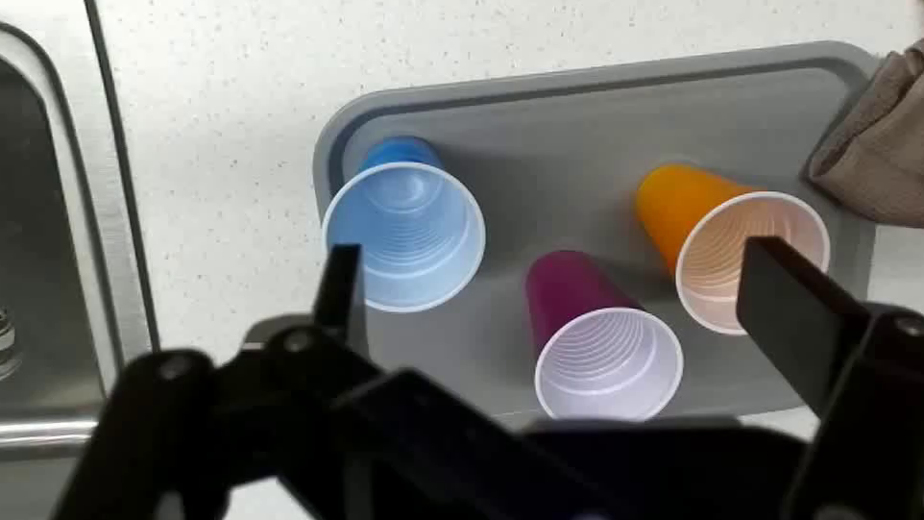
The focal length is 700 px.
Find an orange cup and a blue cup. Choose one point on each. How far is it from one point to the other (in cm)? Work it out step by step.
Orange cup: pixel (702, 210), depth ≈ 43.1 cm
Blue cup: pixel (402, 210), depth ≈ 51.4 cm
Gap across the image ≈ 18.5 cm
Depth gap = 51.4 - 43.1 = 8.3 cm
Straight-line distance = √(gap across the image² + depth gap²) = √(18.5² + 8.3²) = 20.3 cm
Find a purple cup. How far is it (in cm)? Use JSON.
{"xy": [608, 372], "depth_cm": 49.6}
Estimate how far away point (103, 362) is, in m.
0.548
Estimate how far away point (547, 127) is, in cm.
50.6
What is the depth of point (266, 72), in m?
0.483
